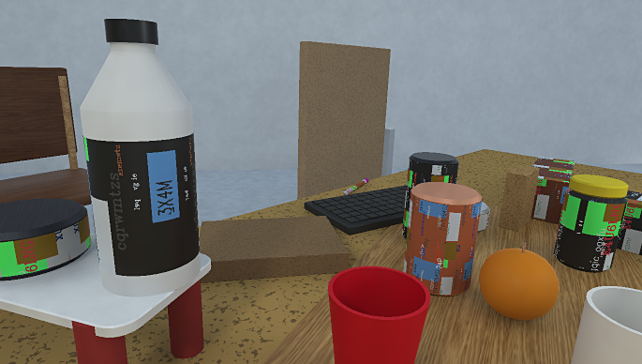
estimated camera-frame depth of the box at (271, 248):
48.0 cm
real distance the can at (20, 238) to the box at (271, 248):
25.6 cm
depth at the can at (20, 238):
27.2 cm
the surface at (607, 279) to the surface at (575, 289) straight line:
6.1 cm
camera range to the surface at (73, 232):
30.1 cm
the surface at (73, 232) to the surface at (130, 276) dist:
7.7 cm
